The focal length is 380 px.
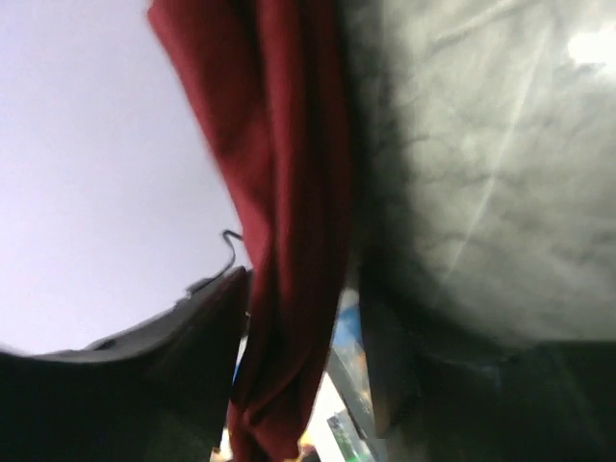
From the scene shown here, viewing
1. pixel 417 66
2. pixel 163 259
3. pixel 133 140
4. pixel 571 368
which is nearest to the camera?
pixel 571 368

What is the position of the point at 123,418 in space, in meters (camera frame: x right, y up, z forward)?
(-0.031, -0.030, 0.059)

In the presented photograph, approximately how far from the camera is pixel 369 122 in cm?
9.2

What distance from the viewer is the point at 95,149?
63.8 centimetres

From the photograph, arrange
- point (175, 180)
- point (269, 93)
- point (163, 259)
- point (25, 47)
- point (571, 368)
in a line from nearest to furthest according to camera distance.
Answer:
point (571, 368) → point (269, 93) → point (25, 47) → point (175, 180) → point (163, 259)

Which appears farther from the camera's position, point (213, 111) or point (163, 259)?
point (163, 259)

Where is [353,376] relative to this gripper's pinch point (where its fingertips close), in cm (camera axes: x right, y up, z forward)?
(3.6, -10.2, 16.0)

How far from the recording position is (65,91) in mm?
584

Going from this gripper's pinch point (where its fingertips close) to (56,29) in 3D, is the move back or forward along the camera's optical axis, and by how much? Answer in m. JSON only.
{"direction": "forward", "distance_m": 0.394}

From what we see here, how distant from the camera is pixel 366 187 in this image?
0.110 metres

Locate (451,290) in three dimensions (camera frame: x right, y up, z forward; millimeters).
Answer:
(32, -14, 88)

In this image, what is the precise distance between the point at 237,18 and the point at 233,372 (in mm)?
107

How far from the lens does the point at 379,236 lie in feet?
0.386

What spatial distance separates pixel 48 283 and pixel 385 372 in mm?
784

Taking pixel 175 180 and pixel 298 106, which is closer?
pixel 298 106

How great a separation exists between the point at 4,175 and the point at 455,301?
29.53 inches

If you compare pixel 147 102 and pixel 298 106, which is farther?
pixel 147 102

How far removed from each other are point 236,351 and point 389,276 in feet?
0.197

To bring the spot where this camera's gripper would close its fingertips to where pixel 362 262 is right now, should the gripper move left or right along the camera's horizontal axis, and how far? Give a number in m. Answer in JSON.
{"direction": "right", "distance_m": 0.023}

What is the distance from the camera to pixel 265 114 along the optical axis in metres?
0.090

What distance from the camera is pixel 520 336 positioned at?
0.231 ft

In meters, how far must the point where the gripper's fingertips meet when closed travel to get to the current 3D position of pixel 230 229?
0.685

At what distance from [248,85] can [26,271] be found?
0.773 meters

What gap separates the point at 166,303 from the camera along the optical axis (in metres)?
0.826

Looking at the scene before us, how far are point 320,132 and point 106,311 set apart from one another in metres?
0.812

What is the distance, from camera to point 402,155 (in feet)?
0.273

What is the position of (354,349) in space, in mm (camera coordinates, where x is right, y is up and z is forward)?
(25, -79, 246)
